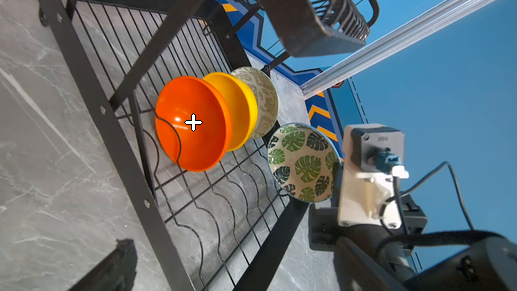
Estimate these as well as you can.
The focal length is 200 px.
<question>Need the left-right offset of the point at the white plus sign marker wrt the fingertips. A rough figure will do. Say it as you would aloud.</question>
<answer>Left by six centimetres.</answer>
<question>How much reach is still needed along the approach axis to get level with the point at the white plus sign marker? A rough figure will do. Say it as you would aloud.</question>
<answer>Nineteen centimetres.</answer>
